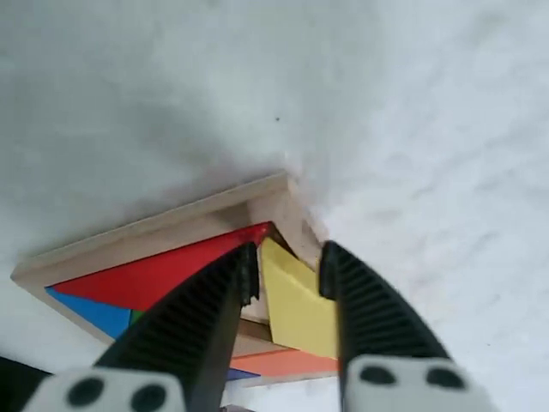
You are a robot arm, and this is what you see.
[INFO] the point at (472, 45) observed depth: 9.3 cm
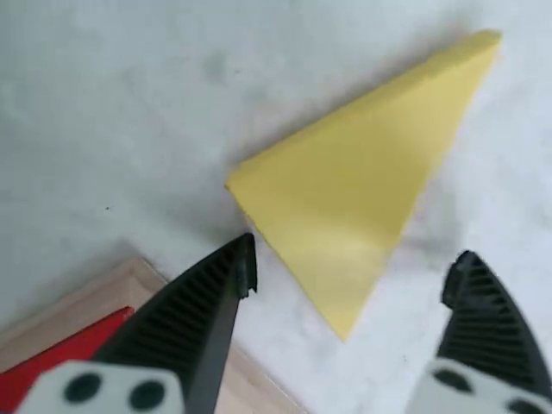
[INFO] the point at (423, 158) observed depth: 10.6 cm
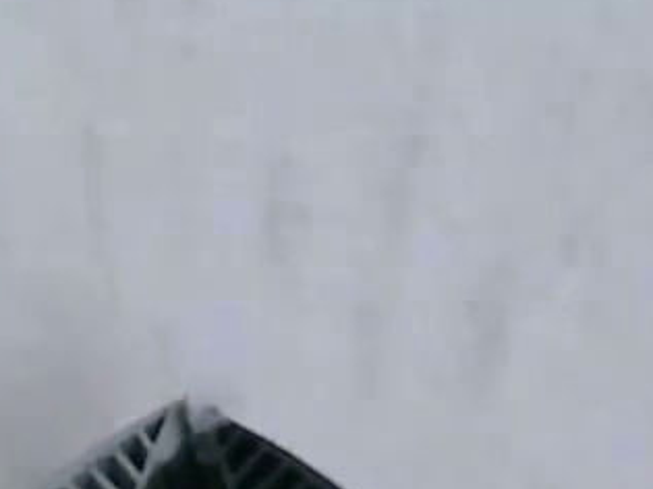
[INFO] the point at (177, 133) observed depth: 17.0 cm
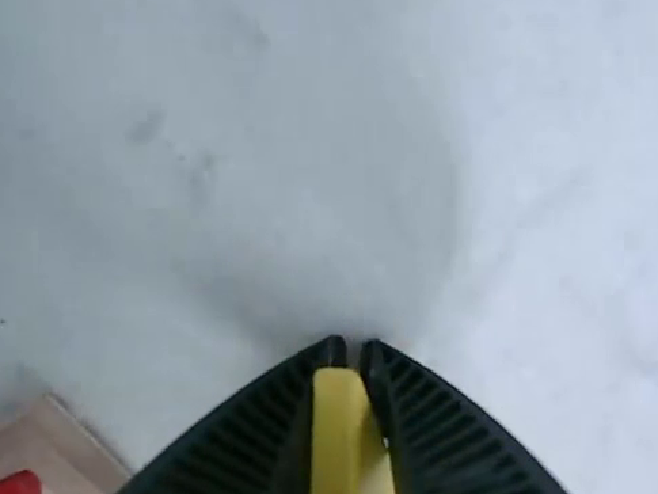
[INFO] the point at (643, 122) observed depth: 10.8 cm
